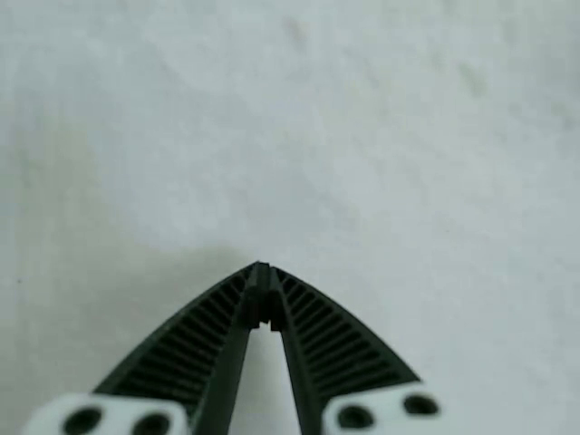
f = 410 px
As far as I can tell, the spot at pixel (459, 294) is 5.3 inches from the camera.
As far as I can tell, the spot at pixel (578, 164) is 5.3 inches from the camera.
As far as I can tell, the spot at pixel (568, 357) is 5.0 inches from the camera.
As far as I can tell, the spot at pixel (411, 317) is 5.3 inches from the camera.
As far as I can tell, the spot at pixel (13, 144) is 6.2 inches from the camera.
As far as I can tell, the spot at pixel (102, 101) is 6.1 inches from the camera.
